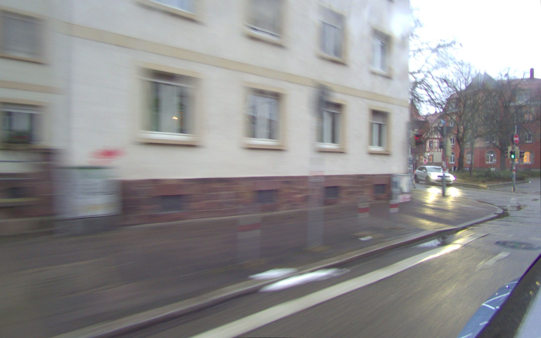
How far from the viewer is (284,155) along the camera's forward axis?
848cm

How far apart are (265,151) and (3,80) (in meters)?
9.30

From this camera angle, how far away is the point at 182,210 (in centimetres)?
681

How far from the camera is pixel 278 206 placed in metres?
8.34

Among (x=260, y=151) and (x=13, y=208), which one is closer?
(x=13, y=208)

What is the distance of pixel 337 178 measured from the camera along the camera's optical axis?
966 centimetres

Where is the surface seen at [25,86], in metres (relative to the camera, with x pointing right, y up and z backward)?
(-8.47, 2.67, -9.82)

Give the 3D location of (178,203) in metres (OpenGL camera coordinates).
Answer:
(-2.15, -0.89, -6.82)

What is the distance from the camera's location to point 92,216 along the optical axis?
5.51 m

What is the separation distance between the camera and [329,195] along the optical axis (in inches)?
376

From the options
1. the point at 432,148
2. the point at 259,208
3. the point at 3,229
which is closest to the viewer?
the point at 3,229

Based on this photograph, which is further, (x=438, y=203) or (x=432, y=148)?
(x=432, y=148)

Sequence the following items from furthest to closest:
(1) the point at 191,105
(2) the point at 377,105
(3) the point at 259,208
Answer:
(2) the point at 377,105 → (3) the point at 259,208 → (1) the point at 191,105

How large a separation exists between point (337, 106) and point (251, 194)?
4.59m

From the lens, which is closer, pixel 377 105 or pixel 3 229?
pixel 3 229

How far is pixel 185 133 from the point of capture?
7.07 m

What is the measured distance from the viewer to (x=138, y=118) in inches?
248

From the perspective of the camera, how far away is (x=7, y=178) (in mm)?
5269

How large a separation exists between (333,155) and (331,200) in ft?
4.87

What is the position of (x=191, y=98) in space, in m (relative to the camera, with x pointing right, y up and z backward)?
(-1.92, 1.64, -7.09)

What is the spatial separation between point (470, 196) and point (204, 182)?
15277mm

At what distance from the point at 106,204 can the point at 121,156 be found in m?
1.06

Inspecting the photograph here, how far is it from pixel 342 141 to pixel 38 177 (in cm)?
854
